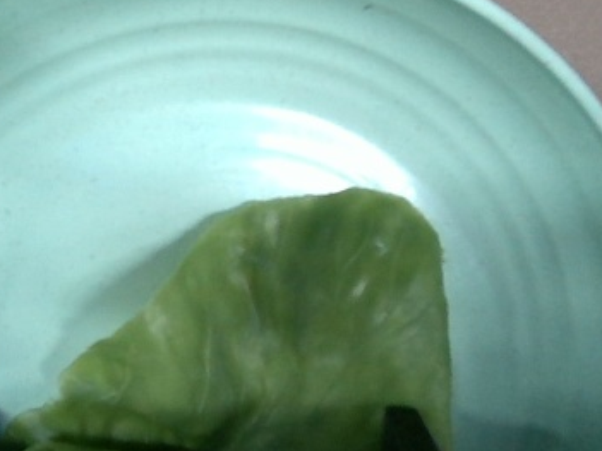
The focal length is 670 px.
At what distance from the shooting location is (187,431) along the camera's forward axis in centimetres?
13.8

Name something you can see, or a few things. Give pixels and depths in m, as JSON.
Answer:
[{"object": "mint-green plate", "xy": [18, 180], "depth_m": 0.122}]

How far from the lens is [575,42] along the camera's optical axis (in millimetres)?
164

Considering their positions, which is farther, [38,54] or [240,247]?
[240,247]

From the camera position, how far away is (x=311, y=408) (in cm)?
14.2

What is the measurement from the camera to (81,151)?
0.126 m

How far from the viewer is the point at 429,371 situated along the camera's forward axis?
0.145m

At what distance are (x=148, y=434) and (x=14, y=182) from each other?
5.8 centimetres

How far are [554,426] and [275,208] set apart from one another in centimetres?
8.5

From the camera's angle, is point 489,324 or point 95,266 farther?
point 489,324

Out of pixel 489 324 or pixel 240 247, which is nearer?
pixel 240 247

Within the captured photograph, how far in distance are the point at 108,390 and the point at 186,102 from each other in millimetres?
61

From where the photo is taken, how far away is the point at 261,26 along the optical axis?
0.418 feet

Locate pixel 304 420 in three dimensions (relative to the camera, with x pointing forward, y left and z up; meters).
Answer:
(0.143, 0.000, -0.041)

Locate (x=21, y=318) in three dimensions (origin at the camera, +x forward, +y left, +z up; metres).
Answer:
(0.130, 0.057, -0.019)

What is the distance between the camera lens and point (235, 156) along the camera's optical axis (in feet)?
0.455

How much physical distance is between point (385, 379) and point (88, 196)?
0.237ft

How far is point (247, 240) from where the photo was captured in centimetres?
13.8
